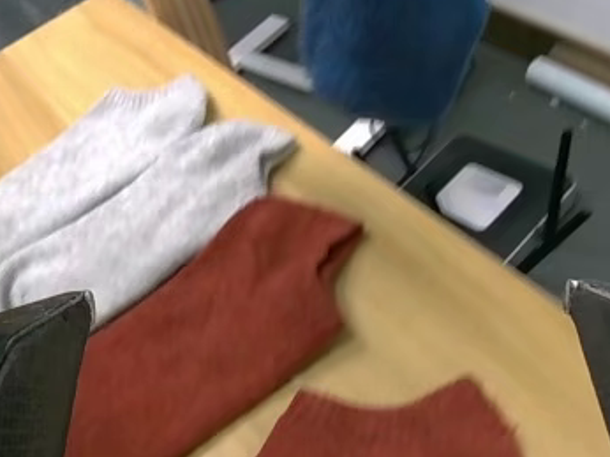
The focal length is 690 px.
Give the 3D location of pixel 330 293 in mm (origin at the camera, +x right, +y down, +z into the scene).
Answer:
(11, 30, 312)

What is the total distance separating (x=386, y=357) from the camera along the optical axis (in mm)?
286

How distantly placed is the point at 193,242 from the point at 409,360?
0.131m

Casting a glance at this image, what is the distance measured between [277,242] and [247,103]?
0.378 feet

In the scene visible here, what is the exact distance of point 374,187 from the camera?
0.348 meters

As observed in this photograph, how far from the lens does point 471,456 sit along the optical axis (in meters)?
0.248

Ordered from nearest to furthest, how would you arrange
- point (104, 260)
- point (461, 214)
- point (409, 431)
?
point (409, 431) < point (104, 260) < point (461, 214)

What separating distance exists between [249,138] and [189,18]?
19.6 centimetres

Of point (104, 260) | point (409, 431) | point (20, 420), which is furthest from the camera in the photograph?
point (104, 260)

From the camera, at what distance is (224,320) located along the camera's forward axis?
0.315 meters

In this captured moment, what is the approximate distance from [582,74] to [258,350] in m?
1.159

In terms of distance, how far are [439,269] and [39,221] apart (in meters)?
0.223

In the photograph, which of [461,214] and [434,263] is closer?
[434,263]

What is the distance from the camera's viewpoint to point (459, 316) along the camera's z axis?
28.8 centimetres

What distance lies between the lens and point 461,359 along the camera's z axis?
0.905 feet

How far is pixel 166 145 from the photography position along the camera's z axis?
40.4 centimetres

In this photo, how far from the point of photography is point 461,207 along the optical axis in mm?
1115

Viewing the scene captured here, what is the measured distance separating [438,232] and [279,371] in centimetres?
9.7

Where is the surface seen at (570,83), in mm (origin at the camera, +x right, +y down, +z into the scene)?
(478, -261, 1261)

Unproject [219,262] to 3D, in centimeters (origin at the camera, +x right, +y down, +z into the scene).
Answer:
(-4.2, 1.7, 33.8)

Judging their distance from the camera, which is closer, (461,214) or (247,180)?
(247,180)

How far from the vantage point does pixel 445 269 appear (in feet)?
1.004

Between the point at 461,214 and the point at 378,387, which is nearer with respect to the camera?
the point at 378,387
